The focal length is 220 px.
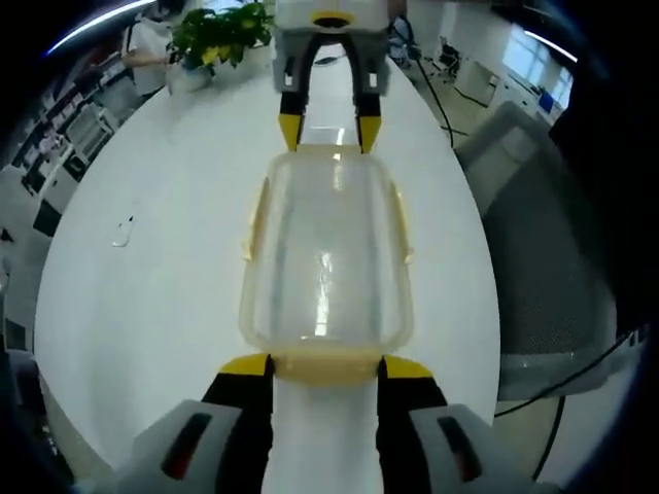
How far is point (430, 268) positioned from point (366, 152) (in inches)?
5.92

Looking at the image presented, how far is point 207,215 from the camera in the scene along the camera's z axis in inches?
10.50

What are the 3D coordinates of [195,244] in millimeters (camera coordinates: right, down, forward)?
(-172, -15, 249)

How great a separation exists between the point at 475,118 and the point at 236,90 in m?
3.18

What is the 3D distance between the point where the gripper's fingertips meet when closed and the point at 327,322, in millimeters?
57

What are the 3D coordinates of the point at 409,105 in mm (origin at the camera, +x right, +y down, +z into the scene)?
(201, -364, 406)

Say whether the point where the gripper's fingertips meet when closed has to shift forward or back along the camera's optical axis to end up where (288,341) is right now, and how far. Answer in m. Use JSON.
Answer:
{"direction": "forward", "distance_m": 0.050}

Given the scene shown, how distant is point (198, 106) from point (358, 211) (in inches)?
23.17

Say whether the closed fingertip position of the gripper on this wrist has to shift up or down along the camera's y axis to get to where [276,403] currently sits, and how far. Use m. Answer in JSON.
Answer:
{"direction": "down", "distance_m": 0.098}

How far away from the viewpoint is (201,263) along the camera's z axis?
0.24 m

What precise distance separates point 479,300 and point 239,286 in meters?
0.29

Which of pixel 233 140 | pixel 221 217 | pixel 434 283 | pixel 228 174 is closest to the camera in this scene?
pixel 434 283

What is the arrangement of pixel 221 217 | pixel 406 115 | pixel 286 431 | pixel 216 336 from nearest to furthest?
pixel 286 431 → pixel 216 336 → pixel 221 217 → pixel 406 115

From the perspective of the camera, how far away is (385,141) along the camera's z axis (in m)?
0.33

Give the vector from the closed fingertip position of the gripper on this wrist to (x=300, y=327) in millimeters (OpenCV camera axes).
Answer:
(-20, 11, 54)

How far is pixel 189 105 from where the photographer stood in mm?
445

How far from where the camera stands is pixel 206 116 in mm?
393

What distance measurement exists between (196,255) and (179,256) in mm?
29

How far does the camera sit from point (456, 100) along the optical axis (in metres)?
2.24

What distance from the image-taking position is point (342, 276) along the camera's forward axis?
201 millimetres

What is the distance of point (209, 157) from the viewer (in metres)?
0.32

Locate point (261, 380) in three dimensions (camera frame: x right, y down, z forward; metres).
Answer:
(-0.028, 0.053, 0.079)

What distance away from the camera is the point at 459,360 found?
0.629ft

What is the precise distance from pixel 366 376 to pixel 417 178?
288mm

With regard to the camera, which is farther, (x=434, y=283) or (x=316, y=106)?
(x=316, y=106)

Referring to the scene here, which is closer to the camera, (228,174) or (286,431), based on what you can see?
(286,431)

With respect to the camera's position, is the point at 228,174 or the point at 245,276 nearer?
the point at 245,276
